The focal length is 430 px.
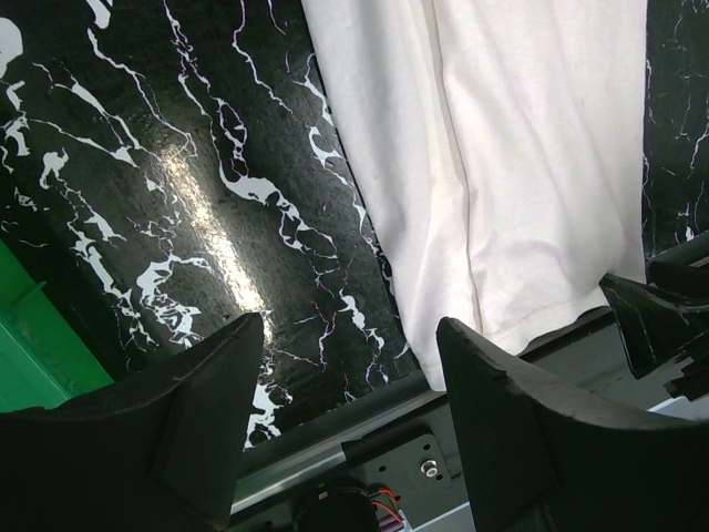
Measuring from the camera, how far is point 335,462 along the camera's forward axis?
349mm

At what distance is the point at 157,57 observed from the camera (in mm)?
218

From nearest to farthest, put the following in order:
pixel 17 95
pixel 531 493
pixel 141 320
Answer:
pixel 531 493 → pixel 17 95 → pixel 141 320

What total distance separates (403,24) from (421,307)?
171mm

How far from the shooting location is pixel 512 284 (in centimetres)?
30.2

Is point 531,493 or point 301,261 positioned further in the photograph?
point 301,261

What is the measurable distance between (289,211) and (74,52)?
0.132 m

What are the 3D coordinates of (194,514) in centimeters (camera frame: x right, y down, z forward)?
(-3.4, 5.1, 8.9)

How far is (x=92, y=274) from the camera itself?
0.249 m

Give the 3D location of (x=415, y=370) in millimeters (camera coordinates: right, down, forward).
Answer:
(46, 77, 332)

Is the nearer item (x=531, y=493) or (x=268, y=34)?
(x=531, y=493)

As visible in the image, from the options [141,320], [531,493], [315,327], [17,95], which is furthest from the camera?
[315,327]

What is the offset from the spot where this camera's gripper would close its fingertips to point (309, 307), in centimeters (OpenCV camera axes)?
(-2.9, 0.6, 14.1)

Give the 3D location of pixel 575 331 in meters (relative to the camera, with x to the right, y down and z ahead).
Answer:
(0.184, 0.052, 0.360)

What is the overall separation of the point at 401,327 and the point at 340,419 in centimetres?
9.3

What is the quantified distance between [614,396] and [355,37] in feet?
1.225

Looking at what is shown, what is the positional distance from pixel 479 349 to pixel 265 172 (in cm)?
18.1

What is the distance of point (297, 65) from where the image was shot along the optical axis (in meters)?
0.234

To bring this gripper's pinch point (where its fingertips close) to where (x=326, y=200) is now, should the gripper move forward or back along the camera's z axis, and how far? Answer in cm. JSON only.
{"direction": "forward", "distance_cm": 11.7}

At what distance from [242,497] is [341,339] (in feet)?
0.518

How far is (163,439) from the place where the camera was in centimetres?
7.4

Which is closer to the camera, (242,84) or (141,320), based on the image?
(242,84)

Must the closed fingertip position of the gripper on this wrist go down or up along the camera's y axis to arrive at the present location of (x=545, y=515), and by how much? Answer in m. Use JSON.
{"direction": "down", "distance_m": 0.022}

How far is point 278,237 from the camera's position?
0.267 m

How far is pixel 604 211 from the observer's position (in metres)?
0.304

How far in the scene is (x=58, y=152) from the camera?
0.730 ft

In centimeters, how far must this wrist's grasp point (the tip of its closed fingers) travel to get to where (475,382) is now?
5.3
